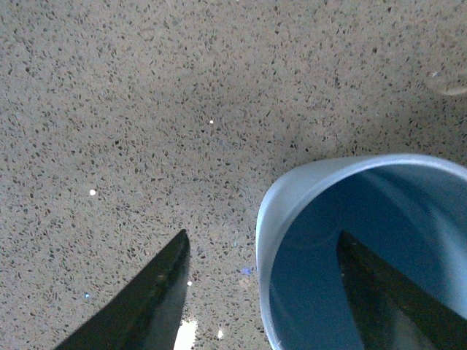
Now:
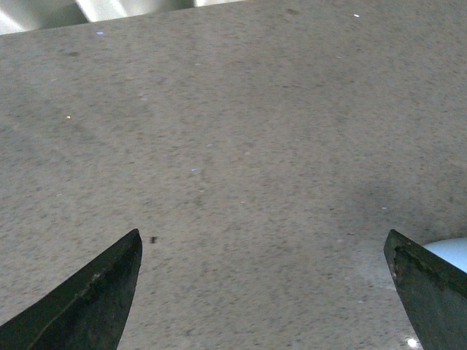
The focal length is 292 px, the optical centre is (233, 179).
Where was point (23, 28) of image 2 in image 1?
out of view
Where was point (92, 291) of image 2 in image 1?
on the gripper
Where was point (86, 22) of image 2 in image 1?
out of view
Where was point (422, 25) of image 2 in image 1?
out of view
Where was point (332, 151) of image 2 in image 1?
[98, 30]
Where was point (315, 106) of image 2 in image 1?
out of view
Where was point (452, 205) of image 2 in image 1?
[336, 92]
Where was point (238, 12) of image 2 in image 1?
out of view
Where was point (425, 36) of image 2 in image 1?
out of view
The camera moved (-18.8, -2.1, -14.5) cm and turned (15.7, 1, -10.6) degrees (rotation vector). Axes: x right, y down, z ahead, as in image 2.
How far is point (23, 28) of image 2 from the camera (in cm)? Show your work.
In image 1: out of view, so can't triangulate
Estimated depth ≈ 35.7 cm
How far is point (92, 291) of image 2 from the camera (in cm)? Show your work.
In image 1: it moves with the camera, so can't triangulate
Estimated depth ≈ 7.1 cm
